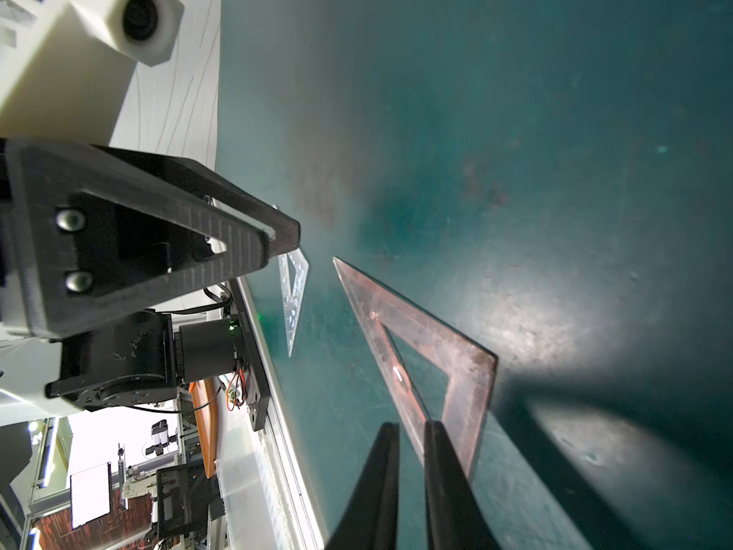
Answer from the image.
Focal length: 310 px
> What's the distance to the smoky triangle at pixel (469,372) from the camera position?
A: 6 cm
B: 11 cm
B
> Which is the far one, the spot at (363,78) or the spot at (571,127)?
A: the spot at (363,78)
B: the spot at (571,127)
A
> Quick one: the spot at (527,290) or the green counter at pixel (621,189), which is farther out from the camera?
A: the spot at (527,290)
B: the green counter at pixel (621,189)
A
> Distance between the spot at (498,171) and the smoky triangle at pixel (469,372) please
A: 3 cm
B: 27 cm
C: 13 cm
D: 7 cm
D
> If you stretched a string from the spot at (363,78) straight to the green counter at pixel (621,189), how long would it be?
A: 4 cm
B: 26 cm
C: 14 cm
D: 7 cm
C
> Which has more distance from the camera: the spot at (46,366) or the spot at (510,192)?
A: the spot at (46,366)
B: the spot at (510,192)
A
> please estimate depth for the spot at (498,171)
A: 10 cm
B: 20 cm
A
